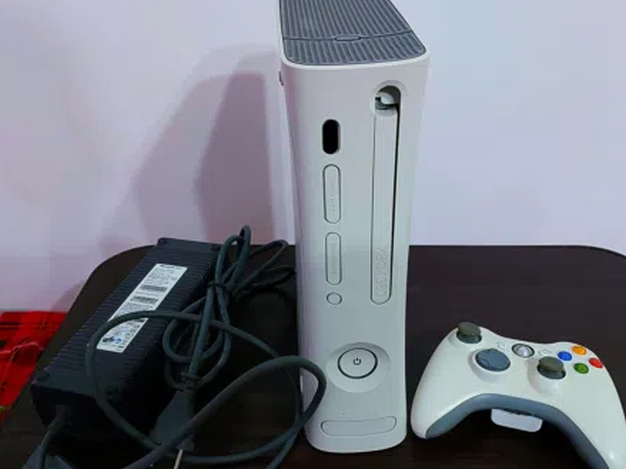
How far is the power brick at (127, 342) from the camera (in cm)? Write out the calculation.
Edge pixels: (211, 243), (46, 421)
Physical size ≈ 22.9 cm
Apparent size = √((211 - 46)² + (421 - 243)²) = 243 px
Focal length ≈ 610 px
Distance from the camera = focal length × physical size / apparent size = 610 × 22.9 / 243 = 57.5 cm
